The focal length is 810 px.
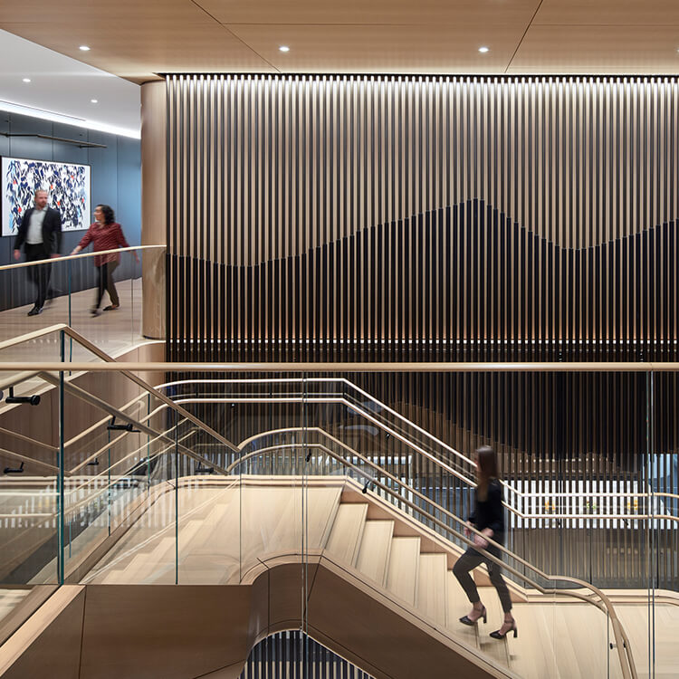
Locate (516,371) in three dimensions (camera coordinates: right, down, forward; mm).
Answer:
(677, 123, 3082)

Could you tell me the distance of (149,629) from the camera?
337cm

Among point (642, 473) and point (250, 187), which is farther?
point (250, 187)

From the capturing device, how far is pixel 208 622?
339 centimetres

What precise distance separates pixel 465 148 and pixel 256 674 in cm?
586

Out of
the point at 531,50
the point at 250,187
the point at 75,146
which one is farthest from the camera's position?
the point at 75,146

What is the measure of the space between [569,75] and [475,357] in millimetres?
3267

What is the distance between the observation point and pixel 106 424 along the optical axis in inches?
162

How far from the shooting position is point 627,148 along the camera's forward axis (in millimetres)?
8922

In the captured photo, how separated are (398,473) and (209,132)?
6.83 metres

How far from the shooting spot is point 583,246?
356 inches

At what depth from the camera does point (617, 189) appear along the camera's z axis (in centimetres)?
898

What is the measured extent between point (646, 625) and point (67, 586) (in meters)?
2.35

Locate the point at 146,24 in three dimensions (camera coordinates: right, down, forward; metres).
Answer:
(-1.69, -2.75, 7.04)

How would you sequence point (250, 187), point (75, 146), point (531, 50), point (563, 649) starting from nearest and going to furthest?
point (563, 649) → point (531, 50) → point (250, 187) → point (75, 146)

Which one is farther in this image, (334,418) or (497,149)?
(497,149)

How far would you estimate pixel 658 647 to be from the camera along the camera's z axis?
3.18m

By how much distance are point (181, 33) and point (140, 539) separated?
17.3 feet

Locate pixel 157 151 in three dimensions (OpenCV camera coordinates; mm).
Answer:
(-2076, -2148, 9211)

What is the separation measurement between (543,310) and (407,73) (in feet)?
9.94

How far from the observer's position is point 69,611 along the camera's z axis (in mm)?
3250

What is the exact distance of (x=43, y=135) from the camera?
1284cm

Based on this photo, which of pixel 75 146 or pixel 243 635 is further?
pixel 75 146
